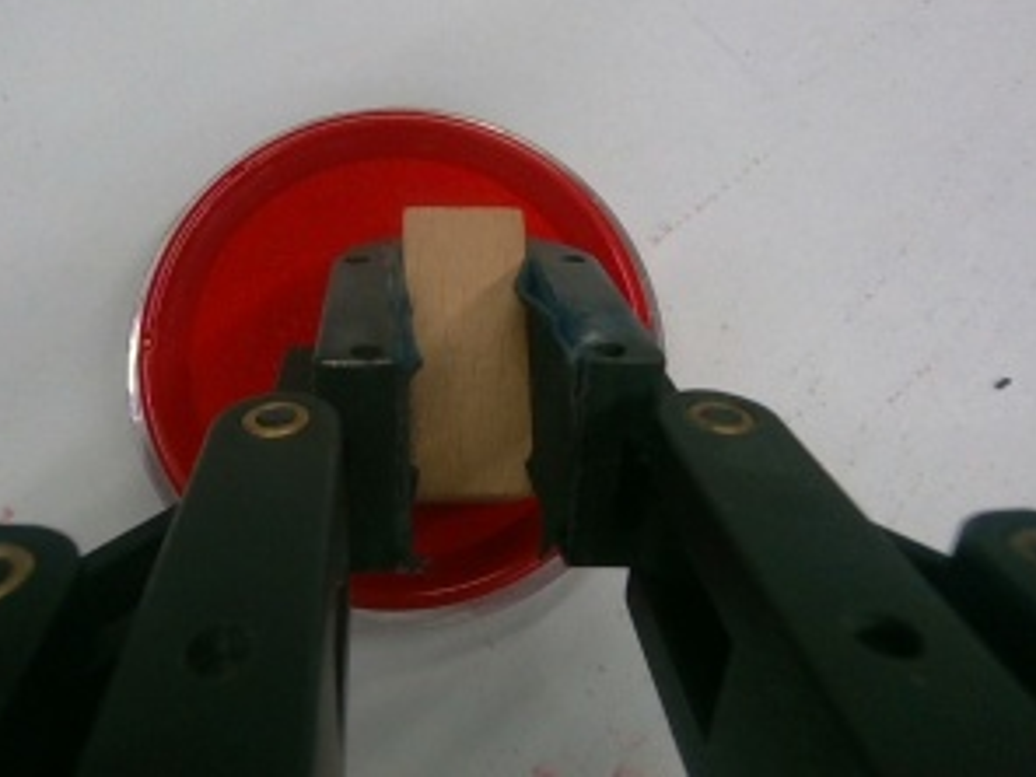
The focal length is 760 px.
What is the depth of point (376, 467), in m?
0.08
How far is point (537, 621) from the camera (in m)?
0.12
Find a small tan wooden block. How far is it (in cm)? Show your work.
Pixel: (463, 243)
Endpoints: (462, 209), (473, 500)
Size in pixels = √((473 - 462)² + (500 - 209)²) = 291 px
Physical size ≈ 3.9 cm
Distance from the camera = focal length × physical size / size in pixels = 760 × 3.9 / 291 = 10.2 cm
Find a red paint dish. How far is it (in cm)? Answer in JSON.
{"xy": [313, 194], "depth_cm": 12.0}
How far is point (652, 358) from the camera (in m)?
0.08
